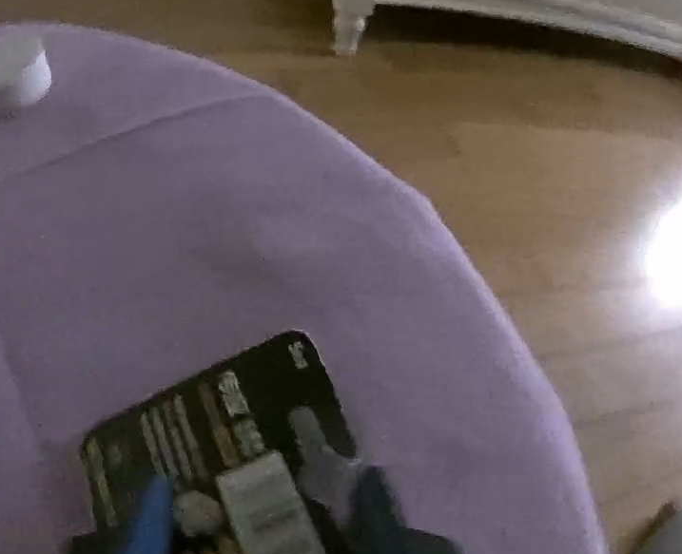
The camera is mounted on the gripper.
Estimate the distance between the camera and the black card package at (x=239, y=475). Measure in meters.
0.109

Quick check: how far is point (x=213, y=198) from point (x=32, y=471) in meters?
0.095

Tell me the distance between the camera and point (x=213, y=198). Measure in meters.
0.173

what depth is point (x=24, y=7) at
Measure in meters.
1.514

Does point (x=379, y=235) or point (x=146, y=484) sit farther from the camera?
point (x=379, y=235)

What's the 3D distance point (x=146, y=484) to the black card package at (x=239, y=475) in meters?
0.019

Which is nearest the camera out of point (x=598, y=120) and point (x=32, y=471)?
point (x=32, y=471)

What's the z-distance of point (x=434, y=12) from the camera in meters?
1.743

